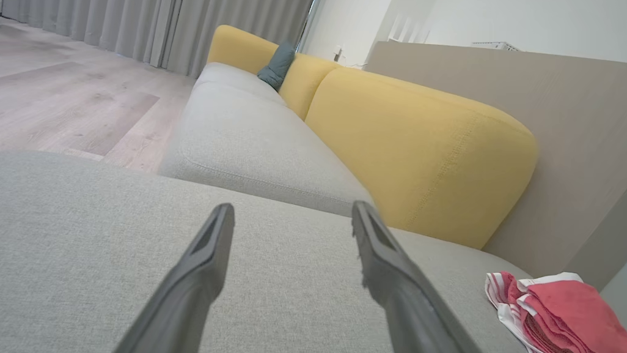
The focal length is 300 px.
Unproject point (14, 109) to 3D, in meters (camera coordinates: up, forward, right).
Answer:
(0.297, 1.180, -1.312)

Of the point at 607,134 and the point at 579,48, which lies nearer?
the point at 607,134

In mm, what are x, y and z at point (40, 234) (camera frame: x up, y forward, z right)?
(-54, 253, -256)

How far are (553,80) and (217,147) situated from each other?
939 mm

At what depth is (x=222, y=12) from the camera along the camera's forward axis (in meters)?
3.357

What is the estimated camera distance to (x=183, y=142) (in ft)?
2.278

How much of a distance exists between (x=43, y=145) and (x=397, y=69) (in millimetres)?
1636

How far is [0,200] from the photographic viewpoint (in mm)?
271

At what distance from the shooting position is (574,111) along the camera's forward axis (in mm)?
801

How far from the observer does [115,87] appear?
2.022 metres

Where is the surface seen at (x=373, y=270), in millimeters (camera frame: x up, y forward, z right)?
(-25, 82, 16)

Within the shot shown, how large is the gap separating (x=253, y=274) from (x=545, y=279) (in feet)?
1.390

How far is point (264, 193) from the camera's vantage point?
676 millimetres

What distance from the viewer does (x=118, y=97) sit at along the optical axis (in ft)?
6.093

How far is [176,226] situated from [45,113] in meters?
1.459

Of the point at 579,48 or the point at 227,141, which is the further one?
the point at 579,48

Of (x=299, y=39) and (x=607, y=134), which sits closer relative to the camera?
(x=607, y=134)

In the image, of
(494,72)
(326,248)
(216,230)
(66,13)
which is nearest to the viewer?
(216,230)

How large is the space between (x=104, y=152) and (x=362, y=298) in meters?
1.262

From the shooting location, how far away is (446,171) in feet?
2.469

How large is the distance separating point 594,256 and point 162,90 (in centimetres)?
275.4

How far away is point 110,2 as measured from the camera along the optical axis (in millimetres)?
2978

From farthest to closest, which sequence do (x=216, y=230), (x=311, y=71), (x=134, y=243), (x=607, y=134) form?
(x=311, y=71)
(x=607, y=134)
(x=134, y=243)
(x=216, y=230)
